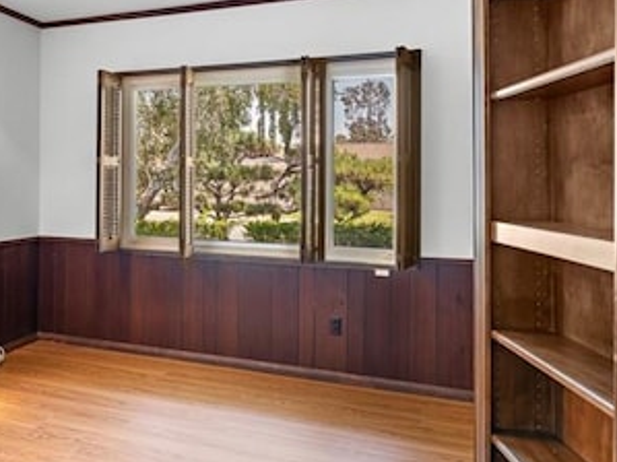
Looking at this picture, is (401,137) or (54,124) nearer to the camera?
(401,137)

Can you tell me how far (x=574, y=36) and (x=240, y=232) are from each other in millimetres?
2715

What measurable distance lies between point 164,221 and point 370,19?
2.07 meters

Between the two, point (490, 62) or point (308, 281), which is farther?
point (308, 281)

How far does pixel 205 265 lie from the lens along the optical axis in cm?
420

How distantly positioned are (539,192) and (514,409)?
0.72 m

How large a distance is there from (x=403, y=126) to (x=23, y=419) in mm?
2760

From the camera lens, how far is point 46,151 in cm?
443

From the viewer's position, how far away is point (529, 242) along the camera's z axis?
1830mm

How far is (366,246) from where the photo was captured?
406 centimetres

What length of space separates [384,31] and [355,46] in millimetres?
198

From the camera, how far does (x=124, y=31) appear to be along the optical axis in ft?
13.8

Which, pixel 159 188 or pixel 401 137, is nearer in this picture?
pixel 401 137

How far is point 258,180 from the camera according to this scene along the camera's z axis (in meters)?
4.16

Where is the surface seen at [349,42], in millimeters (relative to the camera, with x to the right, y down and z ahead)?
(255, -1267, 3891)

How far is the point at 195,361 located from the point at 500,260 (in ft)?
8.90

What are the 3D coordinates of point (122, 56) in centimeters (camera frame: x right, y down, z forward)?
(-144, -136, 421)

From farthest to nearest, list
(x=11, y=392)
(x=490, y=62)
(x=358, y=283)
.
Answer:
(x=358, y=283)
(x=11, y=392)
(x=490, y=62)

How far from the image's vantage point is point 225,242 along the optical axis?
427cm

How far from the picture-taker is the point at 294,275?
4.08 meters

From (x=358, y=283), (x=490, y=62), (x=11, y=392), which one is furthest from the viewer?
(x=358, y=283)

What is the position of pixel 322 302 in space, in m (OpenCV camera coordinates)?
(0.06, 0.46, 4.05)

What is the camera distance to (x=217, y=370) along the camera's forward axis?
411 centimetres
